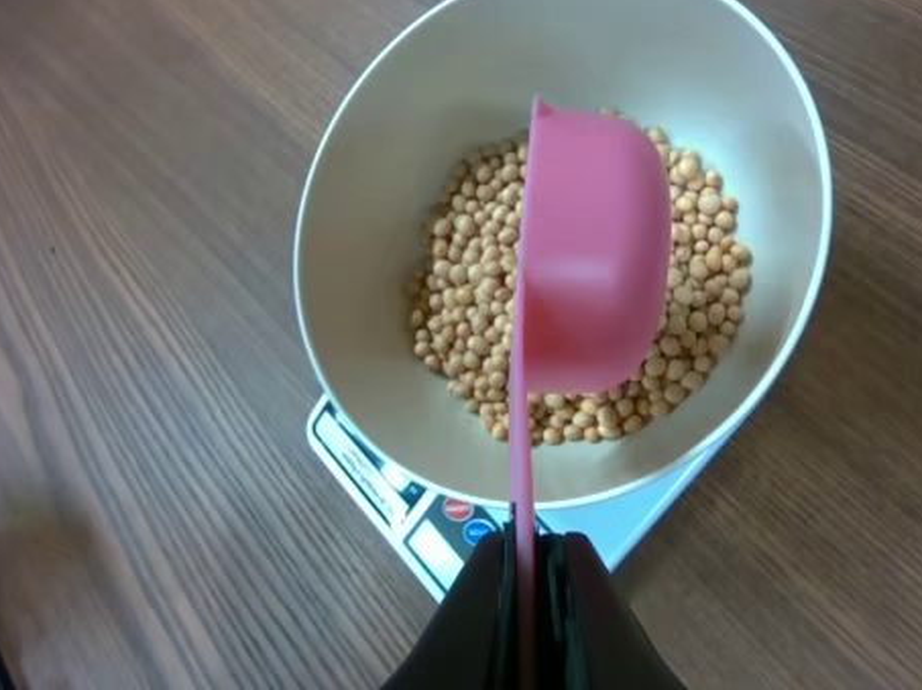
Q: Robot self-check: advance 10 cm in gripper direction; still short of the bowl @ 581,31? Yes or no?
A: Yes
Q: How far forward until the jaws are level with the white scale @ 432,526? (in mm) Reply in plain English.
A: The gripper's remaining advance to be level with the white scale @ 432,526 is 148 mm.
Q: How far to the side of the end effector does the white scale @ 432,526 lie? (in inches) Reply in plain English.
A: The sideways correction needed to align the end effector with the white scale @ 432,526 is 1.8 in to the left.
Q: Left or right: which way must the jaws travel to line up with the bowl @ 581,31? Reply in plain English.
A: To reach the bowl @ 581,31, the hand has to go right.
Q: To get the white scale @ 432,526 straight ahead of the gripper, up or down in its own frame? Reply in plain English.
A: In the gripper frame, pointing straight at the white scale @ 432,526 requires the gripper to move down.
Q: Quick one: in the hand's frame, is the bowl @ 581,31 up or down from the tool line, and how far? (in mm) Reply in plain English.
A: For the arm to point straight at the bowl @ 581,31, its up/down shift in the gripper frame is 68 mm up.
